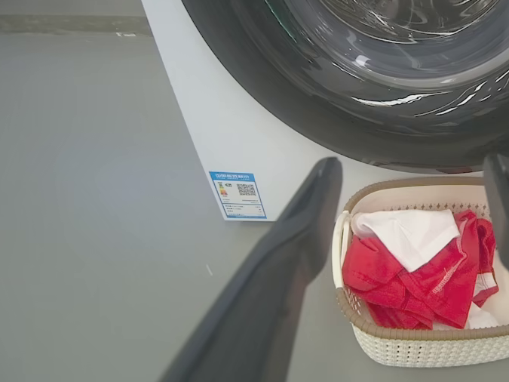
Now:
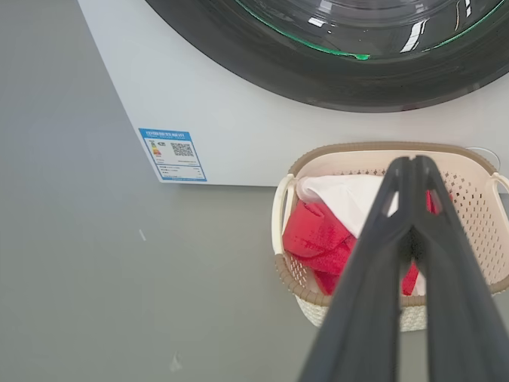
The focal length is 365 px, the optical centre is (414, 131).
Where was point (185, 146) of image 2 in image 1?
[249, 187]
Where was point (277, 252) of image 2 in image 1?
[338, 286]
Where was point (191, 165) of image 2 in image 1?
[254, 204]
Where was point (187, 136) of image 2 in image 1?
[251, 177]
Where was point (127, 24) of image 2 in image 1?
[203, 81]
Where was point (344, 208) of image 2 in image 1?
[396, 243]
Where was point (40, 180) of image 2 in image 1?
[120, 219]
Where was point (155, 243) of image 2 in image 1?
[222, 277]
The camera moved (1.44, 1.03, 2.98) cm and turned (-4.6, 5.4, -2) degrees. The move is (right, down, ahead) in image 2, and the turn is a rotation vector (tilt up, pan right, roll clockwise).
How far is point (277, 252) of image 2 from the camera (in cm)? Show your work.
Match in image 1: (338, 286)
Lens distortion: small
Without the rotation = (338, 286) rotated by (4.6, -5.4, 2) degrees = (299, 253)
Disparity in x = 299 - 277 = 22 px
Pixels from centre = 299 - 414 = -115 px
Depth = (focal length * move right - pixels from centre * move ahead) / disparity = (365 * 1.44 - (-115) * 2.98) / 22 = (525.6 - (-342.7)) / 22 = 868.3 / 22 = 39.5 cm
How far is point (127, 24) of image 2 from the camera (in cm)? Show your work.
Match in image 1: (203, 81)
Lens distortion: too large to triangulate
Estimated depth ≈ 39.5 cm
